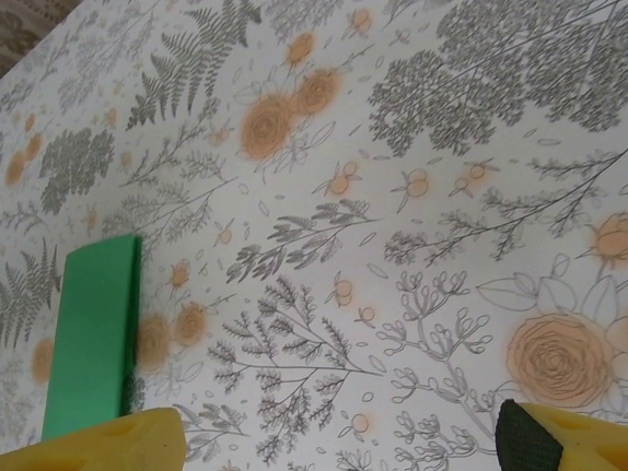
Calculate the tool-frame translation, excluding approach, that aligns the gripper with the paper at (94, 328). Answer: left: 187 mm, down: 113 mm
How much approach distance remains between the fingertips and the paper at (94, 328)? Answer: 207 mm
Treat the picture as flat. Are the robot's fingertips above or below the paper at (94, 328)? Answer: below
